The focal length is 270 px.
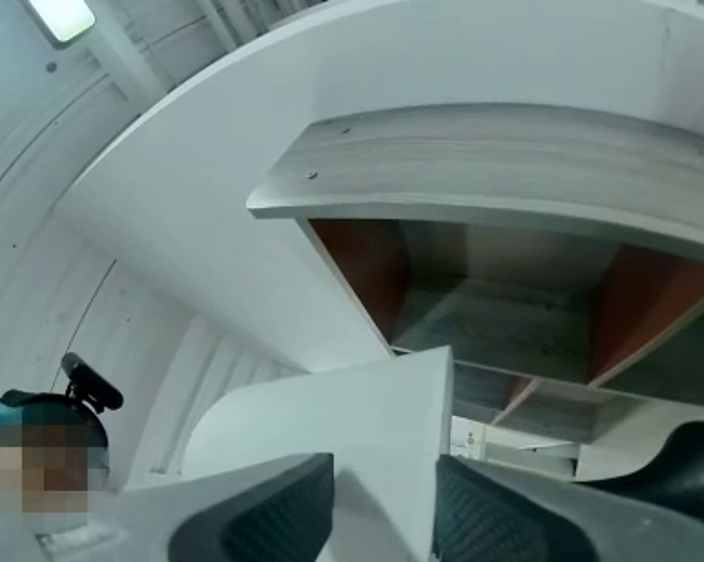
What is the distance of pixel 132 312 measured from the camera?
1.539 metres

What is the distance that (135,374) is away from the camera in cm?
152.1

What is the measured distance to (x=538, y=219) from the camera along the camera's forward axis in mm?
114

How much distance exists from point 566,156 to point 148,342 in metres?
2.163

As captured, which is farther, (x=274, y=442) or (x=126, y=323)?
(x=126, y=323)

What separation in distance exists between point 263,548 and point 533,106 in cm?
28.4

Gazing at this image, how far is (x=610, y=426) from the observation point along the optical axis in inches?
19.55

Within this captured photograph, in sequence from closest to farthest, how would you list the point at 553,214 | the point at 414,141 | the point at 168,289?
the point at 553,214 → the point at 414,141 → the point at 168,289

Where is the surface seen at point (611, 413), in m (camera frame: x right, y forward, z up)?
(0.714, 0.509, -0.347)

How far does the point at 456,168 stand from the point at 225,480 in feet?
0.588

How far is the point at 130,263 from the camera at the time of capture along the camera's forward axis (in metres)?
1.309

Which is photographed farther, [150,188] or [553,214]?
[150,188]

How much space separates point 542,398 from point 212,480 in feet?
3.345

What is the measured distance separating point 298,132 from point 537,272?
33.1cm

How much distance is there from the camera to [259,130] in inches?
11.66

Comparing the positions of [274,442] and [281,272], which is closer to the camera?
[274,442]

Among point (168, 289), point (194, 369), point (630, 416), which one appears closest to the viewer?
point (630, 416)

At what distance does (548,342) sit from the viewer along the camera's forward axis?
0.291 m

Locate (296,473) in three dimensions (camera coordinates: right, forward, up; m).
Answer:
(-0.021, 0.084, -0.068)

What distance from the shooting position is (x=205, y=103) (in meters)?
0.283

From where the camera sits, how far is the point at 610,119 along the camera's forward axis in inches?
5.27

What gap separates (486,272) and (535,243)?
0.089 metres

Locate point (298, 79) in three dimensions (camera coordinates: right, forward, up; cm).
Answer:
(-5.2, 23.1, 18.6)
